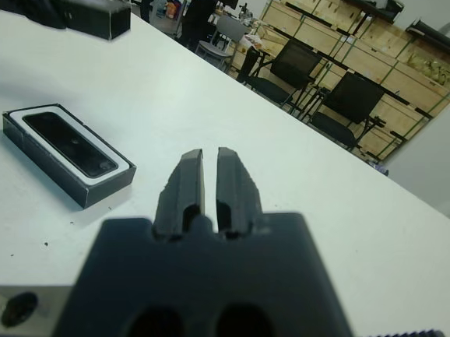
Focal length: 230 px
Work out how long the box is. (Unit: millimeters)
~108 mm
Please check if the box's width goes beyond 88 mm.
no
